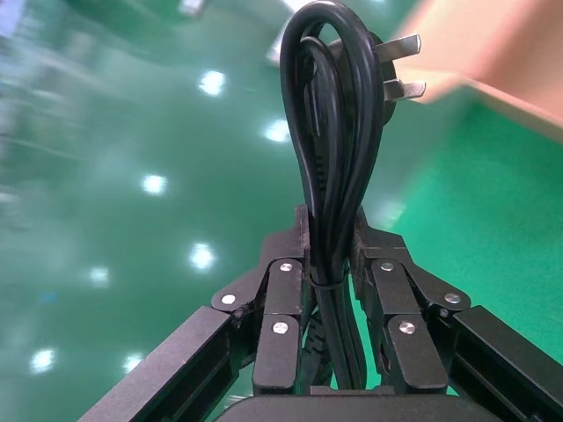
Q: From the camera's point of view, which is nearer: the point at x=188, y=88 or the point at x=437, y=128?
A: point at x=437, y=128
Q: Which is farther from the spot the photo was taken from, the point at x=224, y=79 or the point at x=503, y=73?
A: point at x=224, y=79
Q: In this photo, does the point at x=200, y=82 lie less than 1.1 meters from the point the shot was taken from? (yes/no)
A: Yes.
